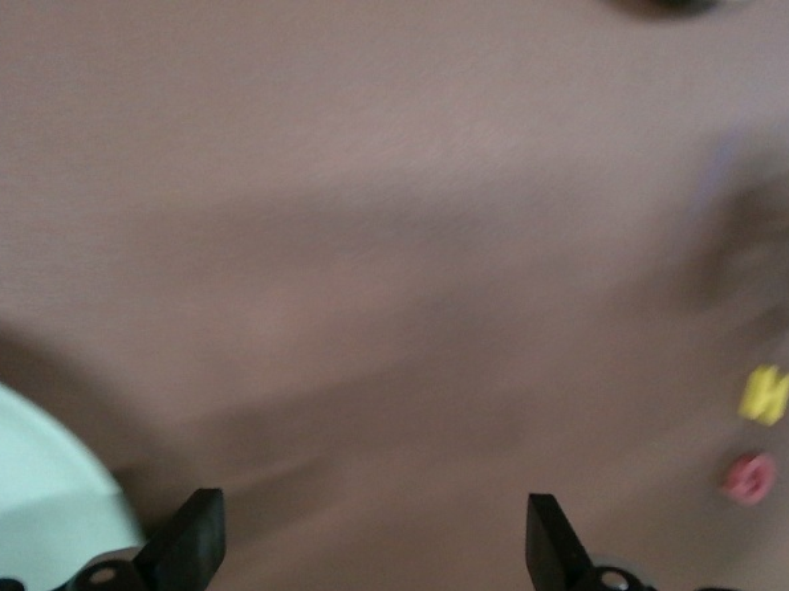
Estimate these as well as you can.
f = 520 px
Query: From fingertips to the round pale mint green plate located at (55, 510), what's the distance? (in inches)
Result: 4.3 inches
